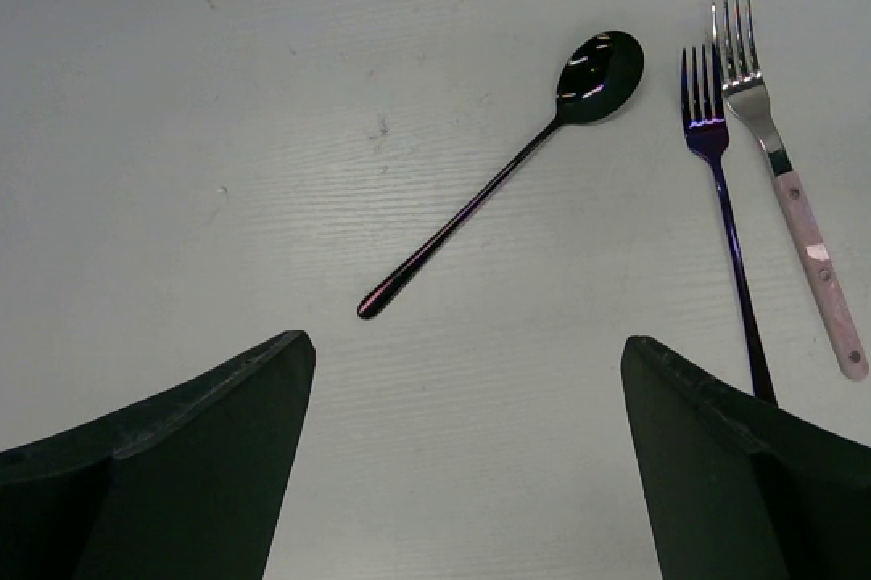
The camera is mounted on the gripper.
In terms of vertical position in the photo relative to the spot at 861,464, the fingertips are further up.
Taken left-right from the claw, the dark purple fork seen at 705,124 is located 0.123 meters to the right.
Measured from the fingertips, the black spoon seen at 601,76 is 0.231 meters away.
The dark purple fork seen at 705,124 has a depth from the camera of 0.343 meters.
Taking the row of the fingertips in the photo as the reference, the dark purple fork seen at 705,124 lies above it.
